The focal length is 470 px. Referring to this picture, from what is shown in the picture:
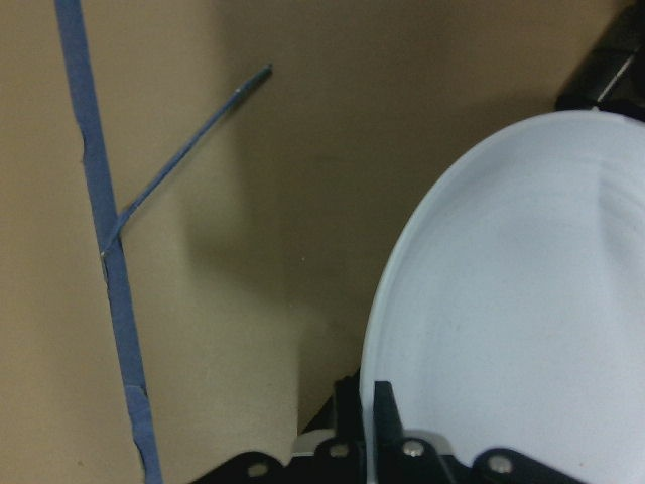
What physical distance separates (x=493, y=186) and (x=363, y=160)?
56mm

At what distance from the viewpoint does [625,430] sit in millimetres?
203

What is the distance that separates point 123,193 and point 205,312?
0.062m

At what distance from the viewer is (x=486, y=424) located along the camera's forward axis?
0.190 metres

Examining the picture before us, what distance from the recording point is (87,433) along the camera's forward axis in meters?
0.214

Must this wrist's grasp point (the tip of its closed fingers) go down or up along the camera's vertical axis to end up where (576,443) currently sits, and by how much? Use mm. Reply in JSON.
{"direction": "down", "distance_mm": 28}

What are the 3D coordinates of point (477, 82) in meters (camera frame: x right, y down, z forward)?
(0.066, -0.070, 0.202)

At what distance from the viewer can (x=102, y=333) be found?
8.09 inches

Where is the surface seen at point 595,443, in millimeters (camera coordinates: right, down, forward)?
(116, 86, 201)

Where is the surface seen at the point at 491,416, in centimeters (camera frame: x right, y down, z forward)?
(6.8, 7.1, 19.1)

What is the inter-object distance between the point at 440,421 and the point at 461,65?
0.148 meters

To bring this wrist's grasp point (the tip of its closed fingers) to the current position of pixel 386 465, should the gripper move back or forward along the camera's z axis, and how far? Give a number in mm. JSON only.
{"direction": "back", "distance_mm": 50}

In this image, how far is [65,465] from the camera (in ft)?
0.707

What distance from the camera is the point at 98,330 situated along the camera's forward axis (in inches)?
8.07

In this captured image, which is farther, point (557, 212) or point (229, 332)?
point (229, 332)

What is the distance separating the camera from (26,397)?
207 millimetres

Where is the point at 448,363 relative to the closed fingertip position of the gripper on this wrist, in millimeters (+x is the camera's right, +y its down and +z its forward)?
(37, -10, 26)

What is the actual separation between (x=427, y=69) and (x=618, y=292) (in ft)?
0.413

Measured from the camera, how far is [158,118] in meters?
0.191

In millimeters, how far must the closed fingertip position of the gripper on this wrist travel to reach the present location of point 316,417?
69

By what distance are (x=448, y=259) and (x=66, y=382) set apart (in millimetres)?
175

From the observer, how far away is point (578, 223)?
193 millimetres

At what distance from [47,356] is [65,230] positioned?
57 mm
